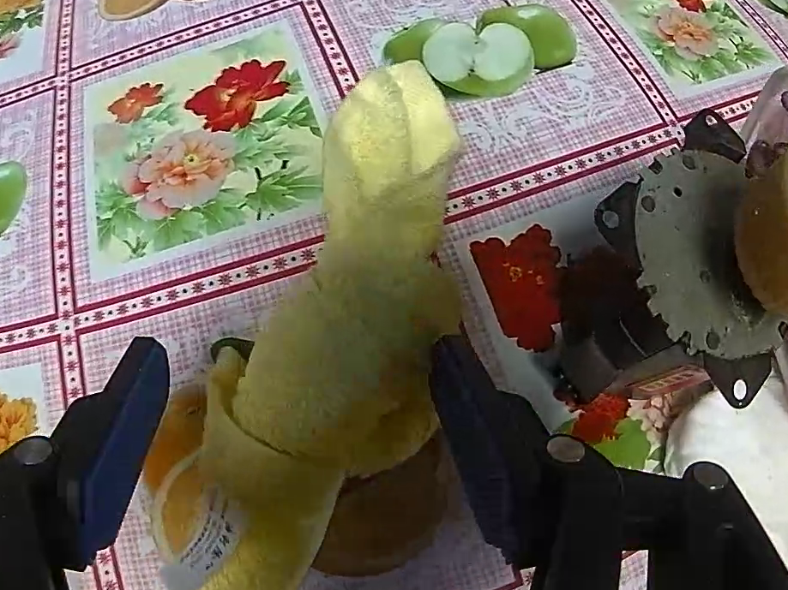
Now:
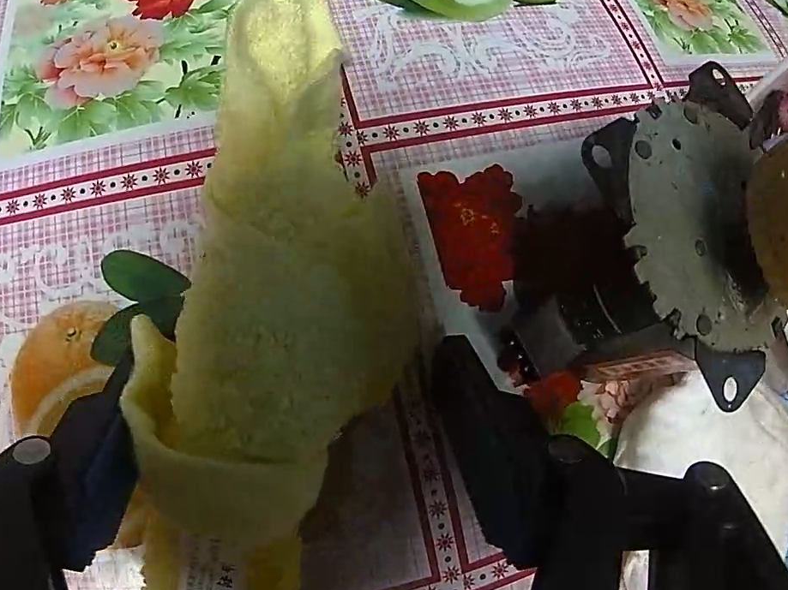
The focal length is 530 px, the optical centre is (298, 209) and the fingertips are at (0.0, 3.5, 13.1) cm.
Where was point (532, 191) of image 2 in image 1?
[568, 242]
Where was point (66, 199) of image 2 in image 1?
[171, 299]
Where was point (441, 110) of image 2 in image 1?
[483, 183]
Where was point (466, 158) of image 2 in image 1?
[509, 223]
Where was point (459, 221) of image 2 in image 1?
[509, 278]
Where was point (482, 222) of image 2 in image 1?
[528, 276]
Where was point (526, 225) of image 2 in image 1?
[567, 273]
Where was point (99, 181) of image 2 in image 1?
[199, 281]
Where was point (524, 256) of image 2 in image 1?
[567, 300]
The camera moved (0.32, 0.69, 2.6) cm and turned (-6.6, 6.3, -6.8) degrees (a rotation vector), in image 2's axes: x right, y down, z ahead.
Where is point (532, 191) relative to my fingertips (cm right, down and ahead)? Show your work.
Same point in image 1: (568, 242)
Lens distortion: too large to triangulate
Depth by eye ≈ 14.3 cm
Right of the camera ≈ 6.8 cm
Down from the camera ≈ -0.5 cm
Offset = (right, down, depth) - fingertips = (6.8, -0.5, 14.3) - (0.0, 3.5, 13.1) = (6.8, -4.0, 1.2) cm
Between the fingers? no
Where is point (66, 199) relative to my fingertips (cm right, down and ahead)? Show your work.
Same point in image 1: (171, 299)
Lens distortion: too large to triangulate
Depth by eye ≈ 14.0 cm
Right of the camera ≈ -6.6 cm
Down from the camera ≈ -0.3 cm
Offset = (right, down, depth) - fingertips = (-6.6, -0.3, 14.0) - (0.0, 3.5, 13.1) = (-6.6, -3.8, 0.9) cm
Between the fingers? no
